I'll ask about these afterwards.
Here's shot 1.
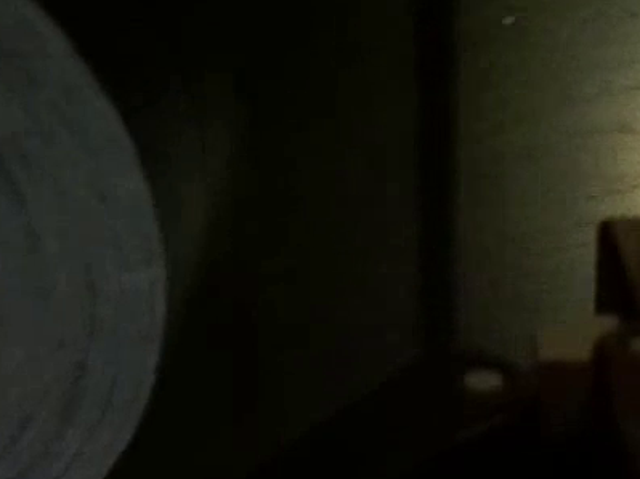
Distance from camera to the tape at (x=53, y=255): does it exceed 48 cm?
nope
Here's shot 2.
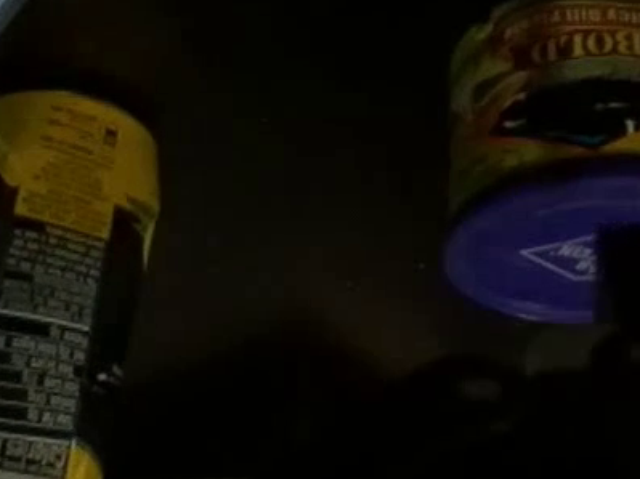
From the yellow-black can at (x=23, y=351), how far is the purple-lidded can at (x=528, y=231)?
13.6 cm
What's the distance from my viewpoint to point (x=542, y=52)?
29.0 cm
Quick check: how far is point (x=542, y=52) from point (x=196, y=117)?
12.6 cm
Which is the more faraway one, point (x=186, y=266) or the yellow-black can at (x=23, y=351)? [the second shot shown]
point (x=186, y=266)
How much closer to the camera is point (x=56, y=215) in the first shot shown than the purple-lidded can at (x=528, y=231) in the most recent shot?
7.5 cm
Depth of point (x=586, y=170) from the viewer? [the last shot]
27.2 cm
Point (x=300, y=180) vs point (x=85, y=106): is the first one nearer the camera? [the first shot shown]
nope
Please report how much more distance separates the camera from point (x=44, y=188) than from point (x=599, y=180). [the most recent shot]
6.7 cm
